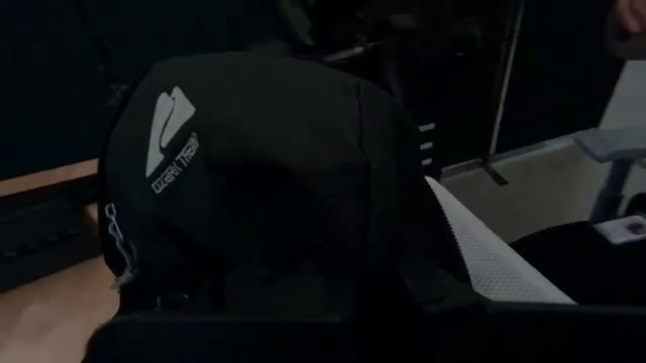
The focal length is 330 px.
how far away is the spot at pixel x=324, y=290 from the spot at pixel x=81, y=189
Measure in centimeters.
67.5 centimeters
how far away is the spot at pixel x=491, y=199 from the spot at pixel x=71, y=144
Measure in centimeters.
190.0 centimeters
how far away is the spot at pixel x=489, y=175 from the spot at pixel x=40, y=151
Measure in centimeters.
210.8 centimeters
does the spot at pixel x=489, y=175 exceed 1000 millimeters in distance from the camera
yes
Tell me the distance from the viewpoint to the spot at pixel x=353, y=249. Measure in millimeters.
85 millimeters
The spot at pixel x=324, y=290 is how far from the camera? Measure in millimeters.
65 millimeters
